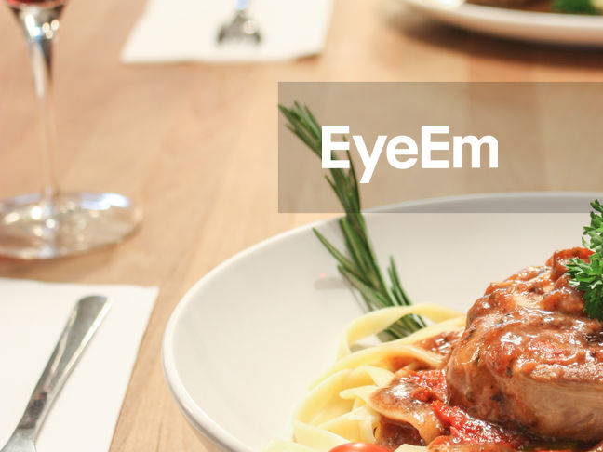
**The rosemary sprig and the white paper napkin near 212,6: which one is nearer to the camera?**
the rosemary sprig

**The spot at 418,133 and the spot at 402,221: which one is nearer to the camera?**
the spot at 402,221

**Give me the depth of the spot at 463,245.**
93.4 cm

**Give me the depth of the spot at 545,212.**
94.1 cm

